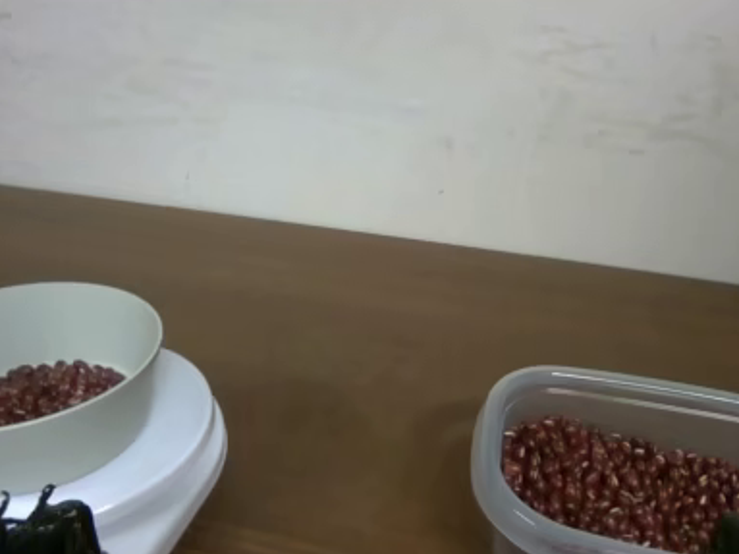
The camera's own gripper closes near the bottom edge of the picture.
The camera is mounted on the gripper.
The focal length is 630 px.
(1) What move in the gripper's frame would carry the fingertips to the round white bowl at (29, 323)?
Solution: left 19.8 centimetres, then down 7.0 centimetres, then forward 21.9 centimetres
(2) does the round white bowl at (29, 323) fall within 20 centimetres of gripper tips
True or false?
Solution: false
